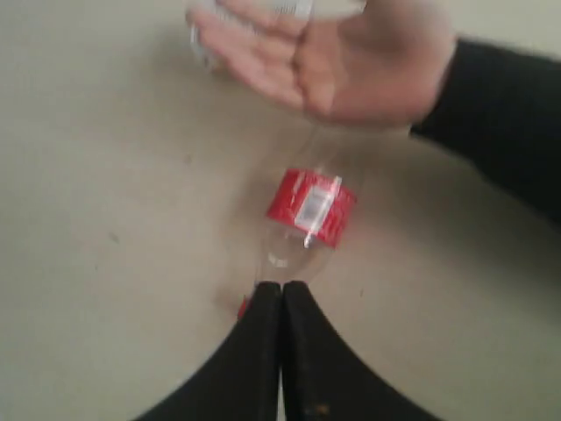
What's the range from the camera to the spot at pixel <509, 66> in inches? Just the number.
9
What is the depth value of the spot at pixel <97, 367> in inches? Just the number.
15
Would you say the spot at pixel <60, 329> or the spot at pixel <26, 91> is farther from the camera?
spot at pixel <26, 91>
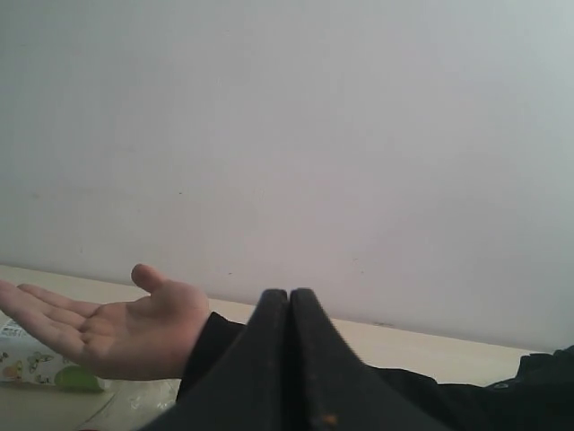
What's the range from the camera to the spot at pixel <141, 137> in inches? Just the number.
27
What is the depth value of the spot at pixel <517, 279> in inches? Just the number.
28
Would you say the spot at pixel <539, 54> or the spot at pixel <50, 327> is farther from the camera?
spot at pixel <539, 54>
